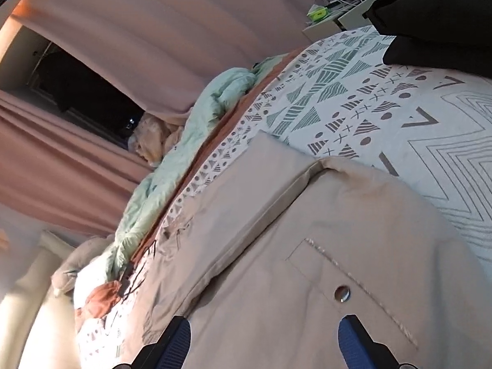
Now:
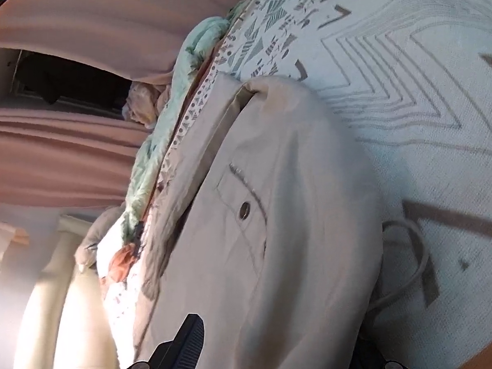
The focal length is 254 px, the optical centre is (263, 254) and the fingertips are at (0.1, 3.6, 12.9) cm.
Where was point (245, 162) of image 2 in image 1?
[331, 243]
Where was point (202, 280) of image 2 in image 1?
[272, 352]
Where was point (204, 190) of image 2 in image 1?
[267, 257]
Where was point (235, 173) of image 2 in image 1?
[317, 250]
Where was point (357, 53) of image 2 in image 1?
[451, 170]
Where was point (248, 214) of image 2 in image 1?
[349, 299]
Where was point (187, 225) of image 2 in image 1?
[235, 287]
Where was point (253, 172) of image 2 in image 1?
[348, 256]
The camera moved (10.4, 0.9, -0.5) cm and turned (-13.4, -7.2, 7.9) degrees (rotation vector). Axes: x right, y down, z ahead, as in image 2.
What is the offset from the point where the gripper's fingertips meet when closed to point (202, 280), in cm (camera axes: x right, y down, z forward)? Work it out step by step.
In image 1: (272, 352)
Lens distortion: small
Without the rotation = (272, 352) rotated by (13.4, 7.2, -7.9) degrees = (312, 285)
Disparity in x = 312 - 202 = 110 px
Pixels from centre = 312 - 263 = 49 px
Depth = (focal length * move right - pixels from centre * move ahead) / disparity = (254 * 10.4 - 49 * (-0.5)) / 110 = (2641.6 - (-24.5)) / 110 = 2666.1 / 110 = 24.2 cm
Right of the camera ≈ -5.9 cm
Down from the camera ≈ 2.6 cm
From the fingertips = (right, down, depth) - fingertips = (-5.9, 2.6, 24.2) - (0.1, 3.6, 12.9) = (-6.0, -1.0, 11.3) cm
Would closing now pinch that exact spot? no
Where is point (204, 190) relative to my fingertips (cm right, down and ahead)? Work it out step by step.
In image 1: (267, 257)
Lens distortion: small
Without the rotation = (267, 257) rotated by (13.4, 7.2, -7.9) degrees = (296, 194)
Disparity in x = 296 - 204 = 92 px
Pixels from centre = 296 - 263 = 33 px
Depth = (focal length * move right - pixels from centre * move ahead) / disparity = (254 * 10.4 - 33 * (-0.5)) / 92 = (2641.6 - (-16.5)) / 92 = 2658.1 / 92 = 28.9 cm
Right of the camera ≈ -7.0 cm
Down from the camera ≈ -7.6 cm
From the fingertips = (right, down, depth) - fingertips = (-7.0, -7.6, 28.9) - (0.1, 3.6, 12.9) = (-7.1, -11.2, 16.0) cm
Would closing now pinch that exact spot? no
